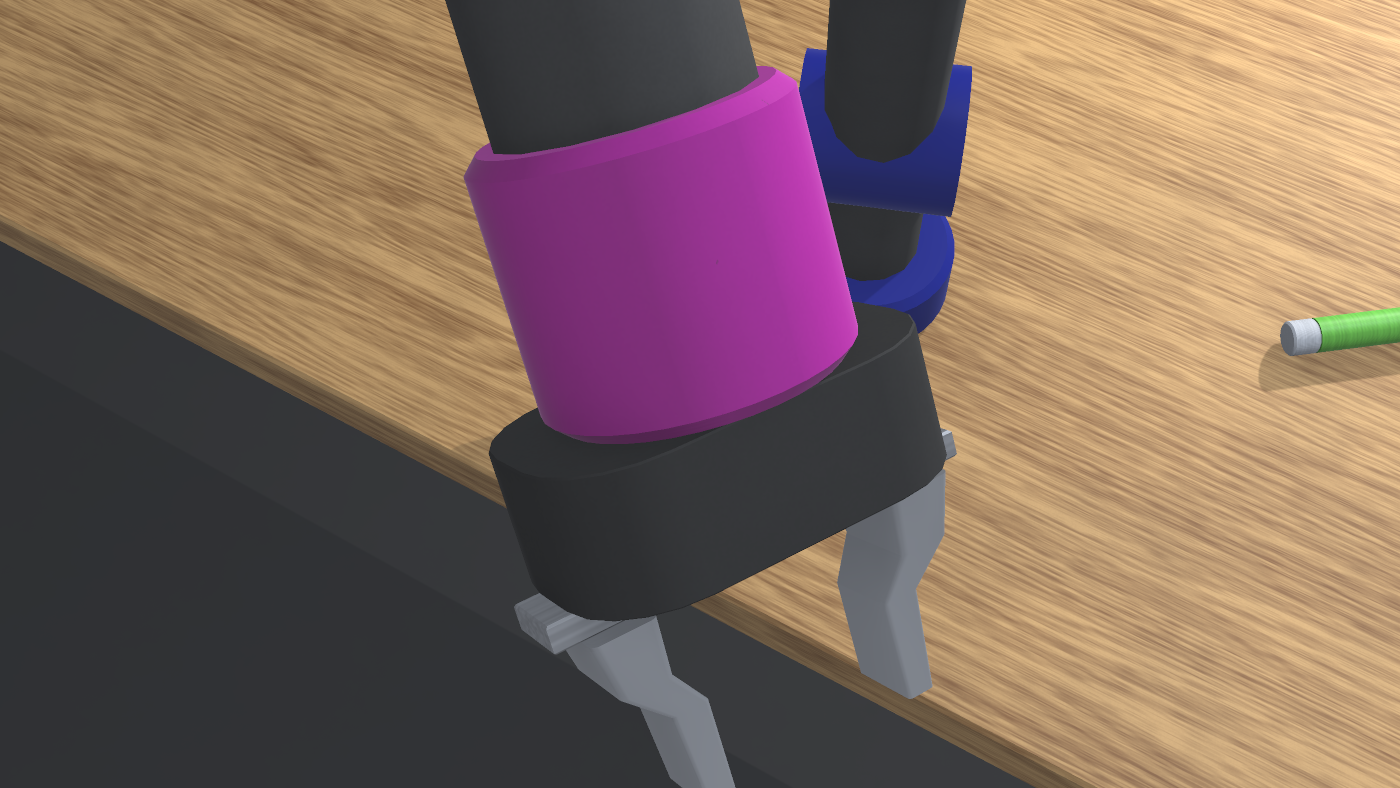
Measured from the camera, pixel (1393,333) is 75 centimeters away.
Between pixel (825,127) and pixel (140,472), the nearer to the camera turns out to be pixel (825,127).
The distance between the camera and pixel (304,350) comes out to 77 centimeters.
The 3D distance between pixel (1393,333) and pixel (360,726) comes to 117 centimeters.
The distance separating pixel (140,472) and pixel (1205,65) is roughly 133 centimeters.
From the viewpoint of this photo, pixel (1205,65) is 86 centimeters away.
Looking through the camera, pixel (950,655) is about 68 centimeters away.
The real-world distance between pixel (825,127) and pixel (304,350) is approximately 28 centimeters.
